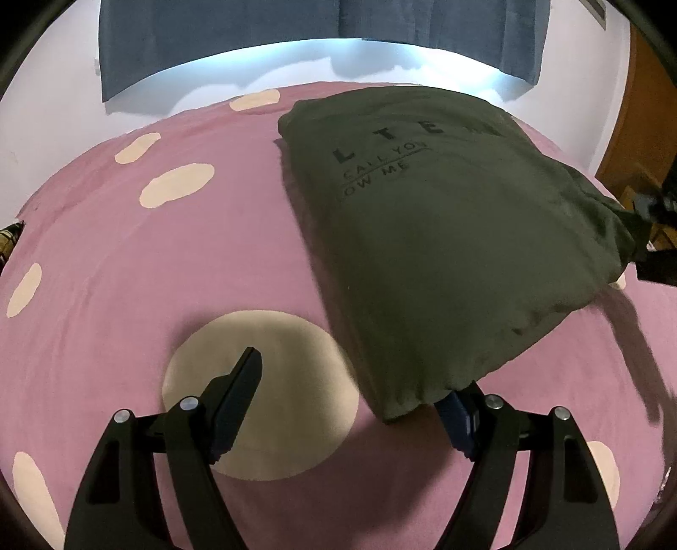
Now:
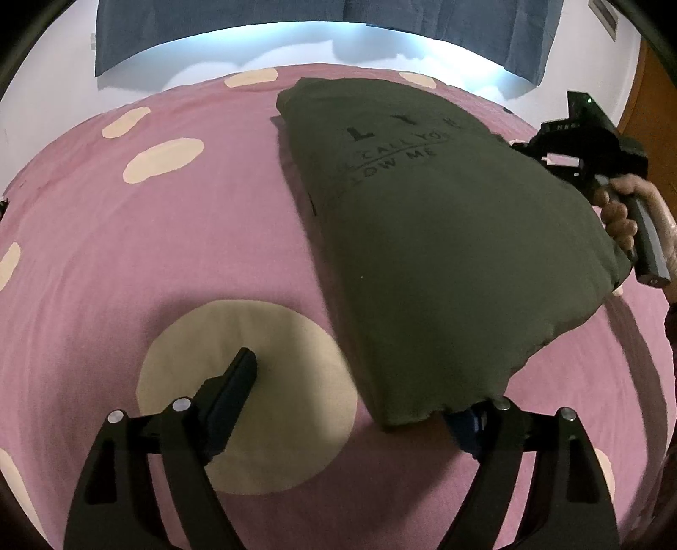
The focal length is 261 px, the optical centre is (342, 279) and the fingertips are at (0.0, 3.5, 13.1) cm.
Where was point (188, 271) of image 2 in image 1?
[205, 285]
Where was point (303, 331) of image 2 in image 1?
[308, 334]
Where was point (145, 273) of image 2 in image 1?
[166, 288]
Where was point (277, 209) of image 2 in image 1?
[282, 225]
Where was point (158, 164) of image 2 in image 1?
[172, 189]
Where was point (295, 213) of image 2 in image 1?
[299, 228]
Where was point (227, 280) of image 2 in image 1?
[241, 291]
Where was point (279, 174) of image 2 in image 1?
[283, 193]
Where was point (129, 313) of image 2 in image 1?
[153, 323]
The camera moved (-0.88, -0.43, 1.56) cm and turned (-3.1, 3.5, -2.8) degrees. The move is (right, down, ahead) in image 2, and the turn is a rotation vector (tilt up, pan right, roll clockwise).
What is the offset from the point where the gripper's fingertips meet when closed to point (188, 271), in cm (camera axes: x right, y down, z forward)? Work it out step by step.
In image 1: (205, 285)
Lens distortion: too large to triangulate
Depth ≈ 13.4 cm
Right of the camera ≈ -9.1 cm
Down from the camera ≈ -0.5 cm
Offset = (right, down, depth) - fingertips = (-9.1, -0.5, 13.4) - (0.0, 3.5, 13.1) = (-9.1, -4.0, 0.3) cm
Between the fingers? no
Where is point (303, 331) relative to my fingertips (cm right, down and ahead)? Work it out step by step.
In image 1: (308, 334)
Lens distortion: small
Without the rotation = (308, 334) rotated by (3.1, -3.5, 2.8) degrees = (290, 318)
Shift in x = 290 - 303 = -13 px
Pixels from centre = 290 - 342 = -52 px
Depth = (focal length * move right - pixels from centre * move ahead) / shift = (261 * (-0.88) - (-52) * 1.56) / (-13) = (-229.68 - (-81.12)) / (-13) = -148.56 / (-13) = 11.4 cm
Right of the camera = (x - centre x) * depth / focal length = (303 - 342) * 11.4 / 261 = -1.7 cm
Down from the camera = (y - centre y) * depth / focal length = (331 - 279) * 11.4 / 261 = 2.3 cm
Offset = (right, down, depth) - fingertips = (-1.7, 2.3, 11.4) - (0.0, 3.5, 13.1) = (-1.7, -1.2, -1.7) cm
Between the fingers? maybe
